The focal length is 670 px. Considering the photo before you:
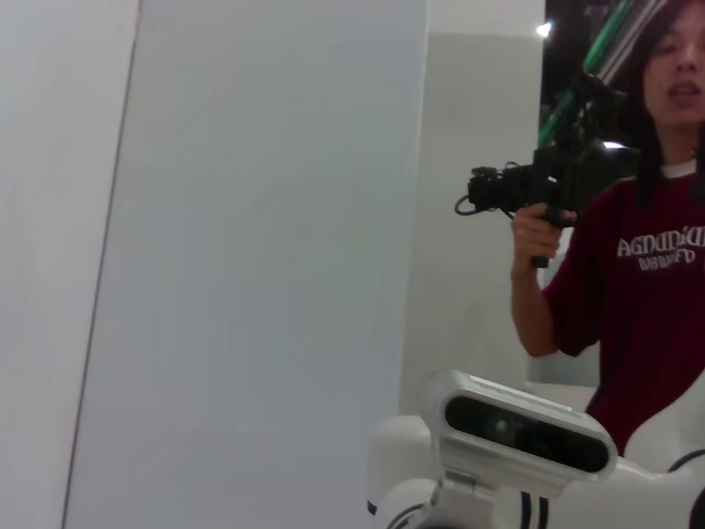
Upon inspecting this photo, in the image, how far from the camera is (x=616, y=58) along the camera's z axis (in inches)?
119.52

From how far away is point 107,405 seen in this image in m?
0.800

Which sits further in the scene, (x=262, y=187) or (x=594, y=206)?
(x=594, y=206)

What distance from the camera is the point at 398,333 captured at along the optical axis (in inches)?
31.84

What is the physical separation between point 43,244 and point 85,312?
11.6 centimetres

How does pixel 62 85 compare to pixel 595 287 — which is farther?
pixel 595 287

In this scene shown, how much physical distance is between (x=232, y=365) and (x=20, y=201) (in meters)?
0.297

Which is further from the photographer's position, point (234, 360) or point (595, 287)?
point (595, 287)

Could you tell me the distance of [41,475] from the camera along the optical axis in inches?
28.03

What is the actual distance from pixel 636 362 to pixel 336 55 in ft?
2.069

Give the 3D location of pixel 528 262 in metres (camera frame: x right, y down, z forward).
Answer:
(0.279, -0.007, 1.023)

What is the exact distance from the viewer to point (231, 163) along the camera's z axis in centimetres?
82.9

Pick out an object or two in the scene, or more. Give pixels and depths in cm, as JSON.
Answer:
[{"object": "person", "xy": [633, 276], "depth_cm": 105.6}]

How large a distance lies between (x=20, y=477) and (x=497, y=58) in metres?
1.475

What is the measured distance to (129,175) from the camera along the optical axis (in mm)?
828

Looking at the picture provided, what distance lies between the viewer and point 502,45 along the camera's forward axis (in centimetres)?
173.2

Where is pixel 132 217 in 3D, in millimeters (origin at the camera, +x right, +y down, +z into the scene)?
(-259, -61, 824)

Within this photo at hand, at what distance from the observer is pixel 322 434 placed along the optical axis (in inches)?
31.25
